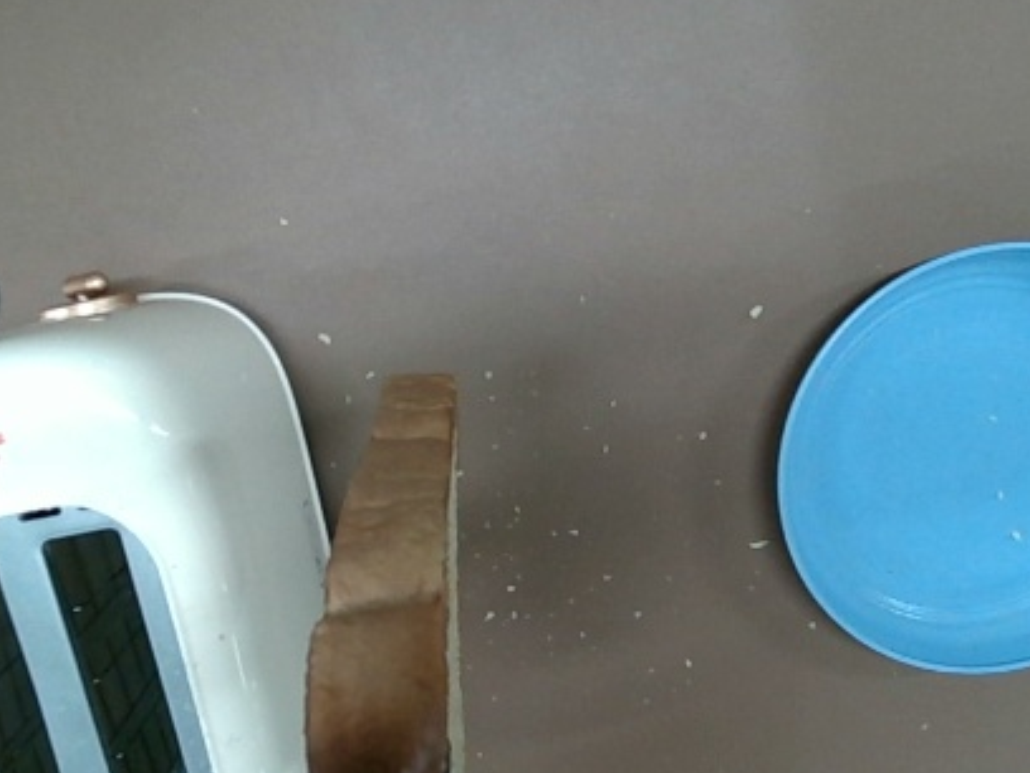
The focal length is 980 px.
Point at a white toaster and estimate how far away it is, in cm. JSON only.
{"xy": [69, 524], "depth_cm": 29.8}
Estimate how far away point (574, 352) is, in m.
0.45
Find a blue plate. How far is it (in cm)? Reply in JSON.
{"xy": [1000, 445], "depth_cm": 45.1}
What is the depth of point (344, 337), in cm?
44.5
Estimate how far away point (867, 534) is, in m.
0.46
